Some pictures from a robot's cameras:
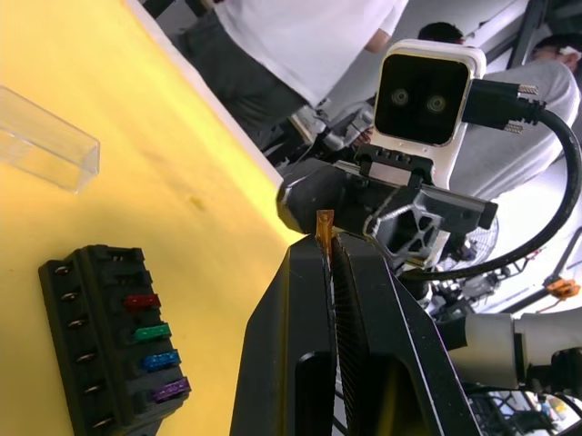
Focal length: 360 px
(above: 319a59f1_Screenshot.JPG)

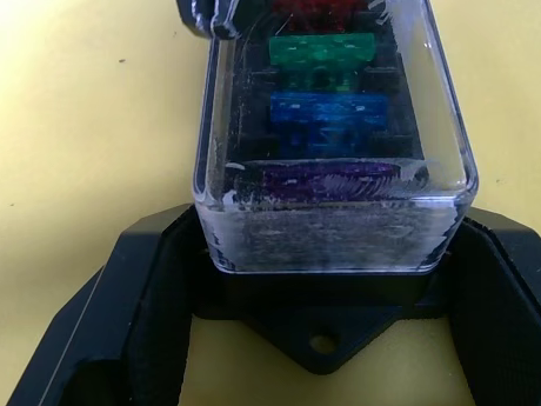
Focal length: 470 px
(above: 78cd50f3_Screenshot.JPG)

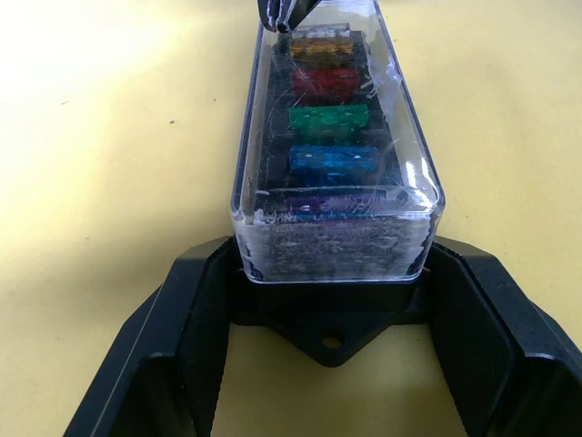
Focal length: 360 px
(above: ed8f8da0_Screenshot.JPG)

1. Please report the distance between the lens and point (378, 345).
About 8.7 centimeters.
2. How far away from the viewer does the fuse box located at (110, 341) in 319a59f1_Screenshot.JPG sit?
Somewhere near 16.4 centimeters.
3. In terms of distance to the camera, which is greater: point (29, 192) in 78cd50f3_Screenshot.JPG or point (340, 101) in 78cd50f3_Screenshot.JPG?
Point (29, 192) in 78cd50f3_Screenshot.JPG is further.
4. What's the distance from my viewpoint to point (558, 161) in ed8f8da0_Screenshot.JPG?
11.5 centimeters.
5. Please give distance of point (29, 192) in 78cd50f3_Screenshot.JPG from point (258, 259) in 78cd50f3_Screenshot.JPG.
Straight line: 7.4 centimeters.
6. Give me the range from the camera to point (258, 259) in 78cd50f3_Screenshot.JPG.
Roughly 7.5 centimeters from the viewpoint.
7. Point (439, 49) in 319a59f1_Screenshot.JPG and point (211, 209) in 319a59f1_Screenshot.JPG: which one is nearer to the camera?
That would be point (439, 49) in 319a59f1_Screenshot.JPG.
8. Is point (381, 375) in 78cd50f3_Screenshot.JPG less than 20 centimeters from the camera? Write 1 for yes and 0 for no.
1
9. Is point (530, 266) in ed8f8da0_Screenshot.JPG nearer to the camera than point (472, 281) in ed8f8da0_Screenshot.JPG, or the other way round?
Point (472, 281) in ed8f8da0_Screenshot.JPG is nearer.
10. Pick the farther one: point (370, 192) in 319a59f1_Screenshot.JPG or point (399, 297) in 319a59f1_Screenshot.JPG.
Point (370, 192) in 319a59f1_Screenshot.JPG sits farther back.
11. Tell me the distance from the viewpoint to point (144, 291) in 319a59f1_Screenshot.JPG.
The camera is 19.6 centimeters from point (144, 291) in 319a59f1_Screenshot.JPG.
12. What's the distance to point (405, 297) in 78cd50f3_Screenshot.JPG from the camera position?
Maybe 8.1 centimeters.
